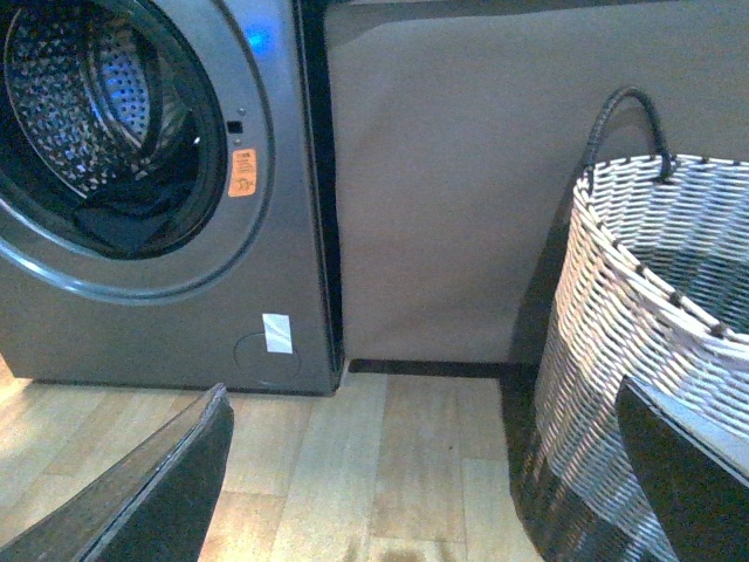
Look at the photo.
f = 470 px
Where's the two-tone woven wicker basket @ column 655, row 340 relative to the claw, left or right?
Right
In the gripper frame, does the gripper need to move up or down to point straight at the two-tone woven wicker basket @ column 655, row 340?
Down
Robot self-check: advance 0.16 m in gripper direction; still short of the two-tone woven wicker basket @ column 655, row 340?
Yes
